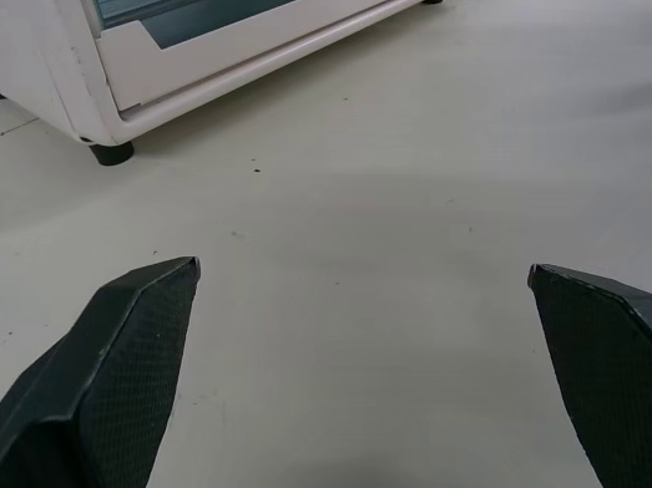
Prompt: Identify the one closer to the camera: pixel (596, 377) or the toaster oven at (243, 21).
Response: pixel (596, 377)

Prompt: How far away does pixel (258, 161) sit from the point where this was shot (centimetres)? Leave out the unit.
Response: 24.7

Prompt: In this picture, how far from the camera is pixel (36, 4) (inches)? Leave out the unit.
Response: 7.5

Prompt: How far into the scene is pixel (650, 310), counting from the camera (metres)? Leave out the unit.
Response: 0.072

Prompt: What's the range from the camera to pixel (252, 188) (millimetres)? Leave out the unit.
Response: 230

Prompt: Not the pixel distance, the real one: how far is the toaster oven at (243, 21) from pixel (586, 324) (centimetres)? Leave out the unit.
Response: 22.1

